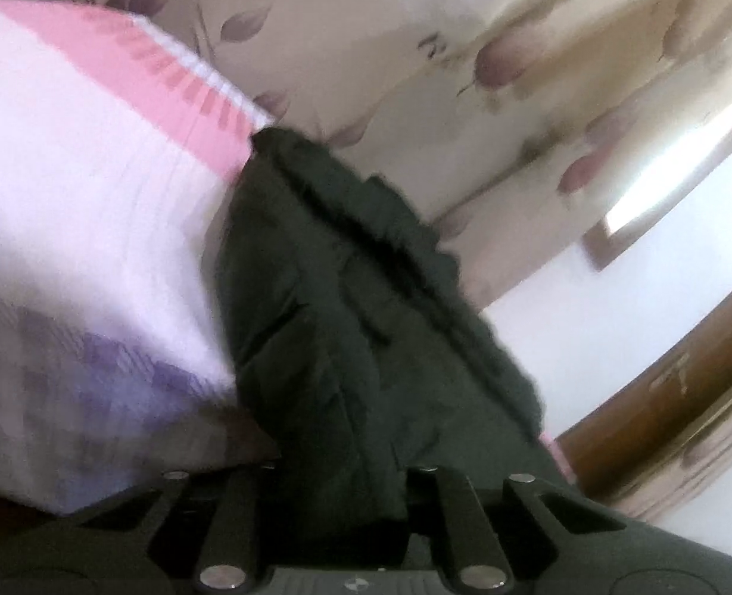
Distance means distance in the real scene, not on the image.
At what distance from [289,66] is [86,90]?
48.0 centimetres

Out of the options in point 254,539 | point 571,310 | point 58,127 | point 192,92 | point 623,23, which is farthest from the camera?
point 571,310

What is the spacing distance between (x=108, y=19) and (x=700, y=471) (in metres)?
1.94

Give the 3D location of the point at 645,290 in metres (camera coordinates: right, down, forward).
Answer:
(0.691, -0.033, 0.936)

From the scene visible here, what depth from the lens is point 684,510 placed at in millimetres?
1236

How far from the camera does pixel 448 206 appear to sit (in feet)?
2.58

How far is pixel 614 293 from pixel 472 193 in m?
0.45

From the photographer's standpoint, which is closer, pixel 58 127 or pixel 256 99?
pixel 58 127

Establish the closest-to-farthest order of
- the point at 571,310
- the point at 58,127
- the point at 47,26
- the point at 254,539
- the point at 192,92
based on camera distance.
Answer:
the point at 254,539
the point at 58,127
the point at 47,26
the point at 192,92
the point at 571,310

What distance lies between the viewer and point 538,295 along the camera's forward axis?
904 mm

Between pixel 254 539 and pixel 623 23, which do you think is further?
pixel 623 23

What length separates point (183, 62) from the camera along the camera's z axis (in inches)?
19.86

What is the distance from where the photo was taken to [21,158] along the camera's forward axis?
0.14 m

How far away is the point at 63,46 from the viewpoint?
24.0cm

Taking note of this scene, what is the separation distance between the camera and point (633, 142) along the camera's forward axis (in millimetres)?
696

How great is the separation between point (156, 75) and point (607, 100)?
0.77m

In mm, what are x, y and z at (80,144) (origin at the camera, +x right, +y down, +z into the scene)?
(-145, -83, 183)

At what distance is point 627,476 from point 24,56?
1775 millimetres

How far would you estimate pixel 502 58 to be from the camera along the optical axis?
24.57 inches

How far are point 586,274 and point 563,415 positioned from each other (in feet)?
1.42

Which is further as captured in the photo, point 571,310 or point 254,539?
point 571,310

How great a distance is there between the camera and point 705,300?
98.3 centimetres

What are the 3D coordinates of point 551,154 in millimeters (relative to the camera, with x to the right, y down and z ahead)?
(331, -262, 715)
